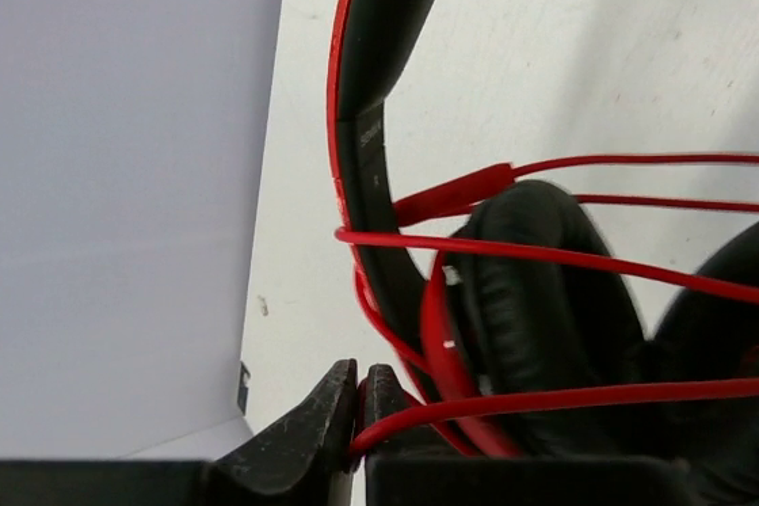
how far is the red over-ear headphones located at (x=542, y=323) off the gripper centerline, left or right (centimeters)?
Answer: Estimate: 4.5 cm right.
